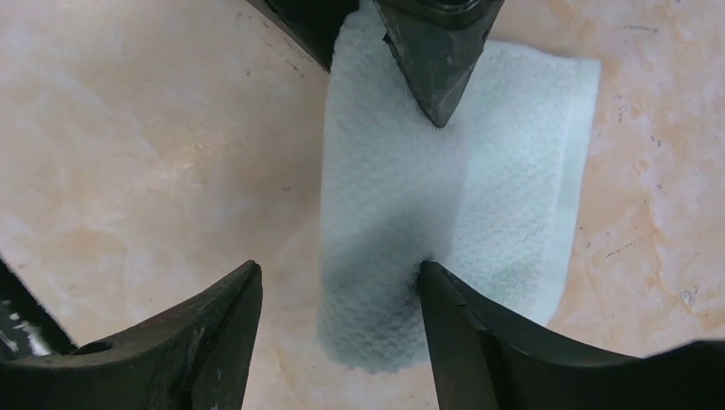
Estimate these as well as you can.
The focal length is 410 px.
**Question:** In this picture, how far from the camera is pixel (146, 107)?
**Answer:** 15.6 centimeters

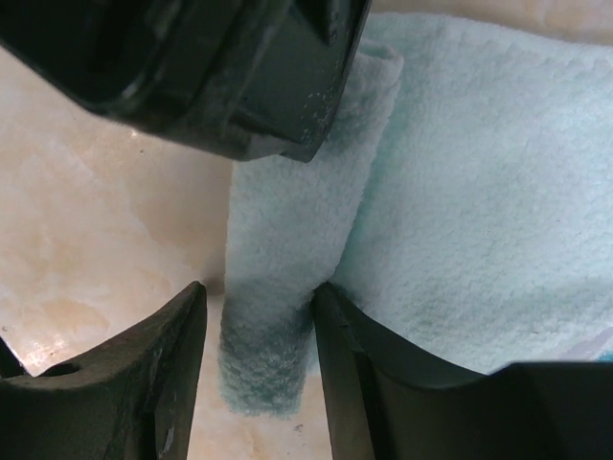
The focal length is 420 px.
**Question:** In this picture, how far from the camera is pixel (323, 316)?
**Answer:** 12.6 centimeters

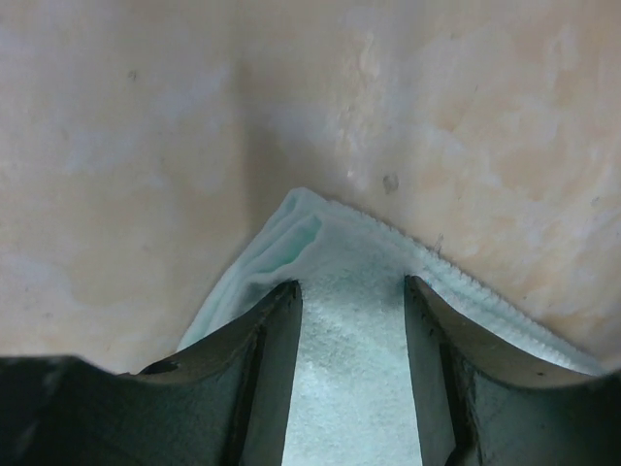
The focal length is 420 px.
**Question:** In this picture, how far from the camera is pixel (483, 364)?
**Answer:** 7.1 centimeters

